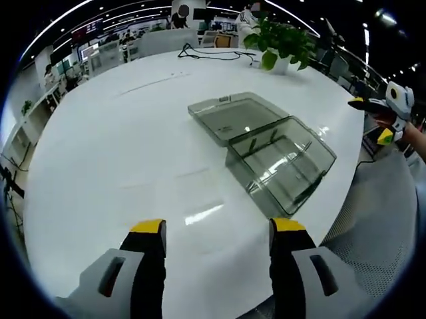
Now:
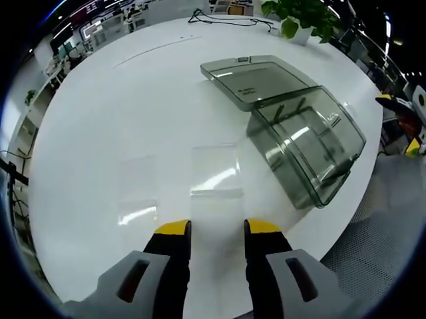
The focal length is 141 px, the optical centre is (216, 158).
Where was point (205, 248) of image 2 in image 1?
[193, 258]
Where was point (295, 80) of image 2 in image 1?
[269, 113]
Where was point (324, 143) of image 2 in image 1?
[297, 166]
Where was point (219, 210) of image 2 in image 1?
[204, 227]
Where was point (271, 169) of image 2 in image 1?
[246, 193]
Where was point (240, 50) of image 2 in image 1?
[223, 87]
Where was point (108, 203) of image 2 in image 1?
[109, 222]
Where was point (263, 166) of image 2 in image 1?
[240, 191]
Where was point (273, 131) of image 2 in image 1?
[244, 163]
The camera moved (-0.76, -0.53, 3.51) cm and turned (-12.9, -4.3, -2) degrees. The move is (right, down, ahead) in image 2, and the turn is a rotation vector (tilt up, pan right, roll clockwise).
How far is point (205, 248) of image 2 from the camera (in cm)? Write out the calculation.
In image 1: (193, 258)
Lens distortion: too large to triangulate
Depth ≈ 11.4 cm
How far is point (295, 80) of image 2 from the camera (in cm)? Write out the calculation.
In image 1: (269, 113)
Lens distortion: too large to triangulate
Depth ≈ 18.5 cm
